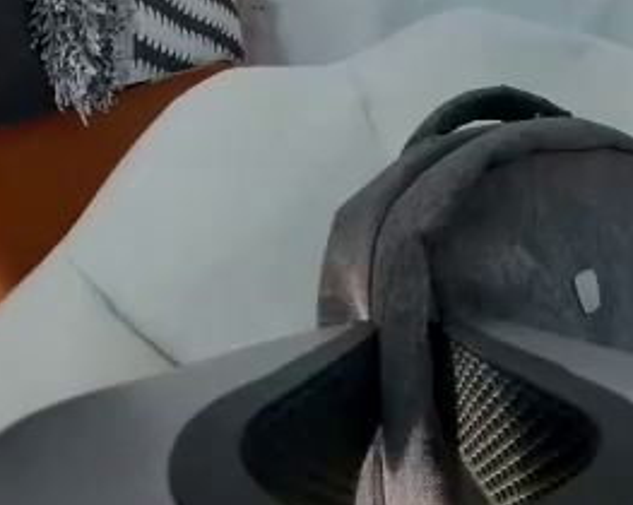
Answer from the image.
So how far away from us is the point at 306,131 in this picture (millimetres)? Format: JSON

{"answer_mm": 257}

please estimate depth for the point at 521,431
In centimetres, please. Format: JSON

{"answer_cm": 7.7}

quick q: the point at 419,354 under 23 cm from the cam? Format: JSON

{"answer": true}

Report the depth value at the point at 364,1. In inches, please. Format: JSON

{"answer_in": 24.5}

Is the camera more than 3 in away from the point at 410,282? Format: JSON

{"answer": true}

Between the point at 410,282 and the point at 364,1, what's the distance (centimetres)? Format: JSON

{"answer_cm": 73.0}

